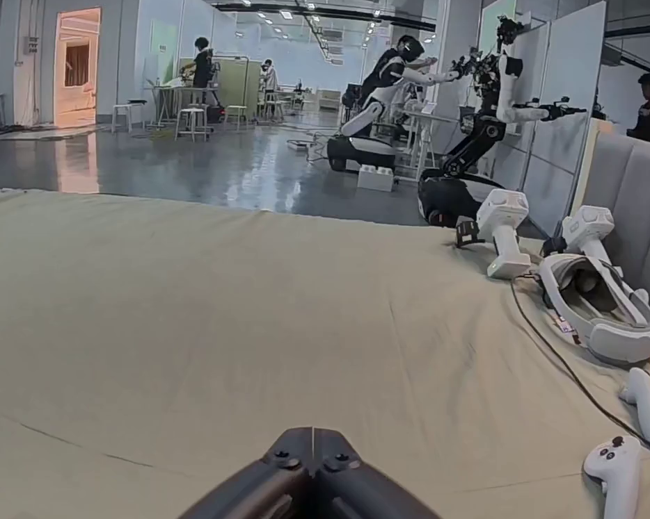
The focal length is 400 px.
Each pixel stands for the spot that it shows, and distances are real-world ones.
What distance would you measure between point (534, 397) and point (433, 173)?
7.853 feet

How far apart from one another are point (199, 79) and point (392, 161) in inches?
158.25

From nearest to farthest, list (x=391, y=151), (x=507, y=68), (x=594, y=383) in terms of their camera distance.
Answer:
(x=594, y=383) → (x=507, y=68) → (x=391, y=151)

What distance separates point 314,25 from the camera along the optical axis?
607.7cm

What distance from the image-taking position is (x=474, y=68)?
2401mm

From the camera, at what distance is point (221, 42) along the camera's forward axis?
6.210 metres

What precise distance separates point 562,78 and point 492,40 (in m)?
1.370

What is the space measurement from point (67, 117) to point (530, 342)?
7904mm

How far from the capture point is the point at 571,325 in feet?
1.892

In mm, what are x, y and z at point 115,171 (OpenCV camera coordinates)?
(-2011, -847, 3406)

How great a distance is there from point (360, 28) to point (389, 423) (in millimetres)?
7155

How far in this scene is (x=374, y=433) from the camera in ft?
1.242

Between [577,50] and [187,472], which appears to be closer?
[187,472]

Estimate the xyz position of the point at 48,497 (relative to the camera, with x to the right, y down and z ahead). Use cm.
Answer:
(-23.4, 20.3, 24.0)

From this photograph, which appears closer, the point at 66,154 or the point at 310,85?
the point at 66,154

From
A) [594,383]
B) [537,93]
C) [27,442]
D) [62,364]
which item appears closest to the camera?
[27,442]

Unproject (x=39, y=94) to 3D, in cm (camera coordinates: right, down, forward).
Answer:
(-536.2, -312.9, 573.8)

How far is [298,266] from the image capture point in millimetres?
728

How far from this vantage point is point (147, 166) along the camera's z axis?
144.22 inches

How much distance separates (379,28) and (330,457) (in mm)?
7349

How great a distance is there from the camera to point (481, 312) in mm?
634

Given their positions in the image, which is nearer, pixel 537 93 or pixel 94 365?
pixel 94 365

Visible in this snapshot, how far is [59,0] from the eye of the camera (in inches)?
202.97
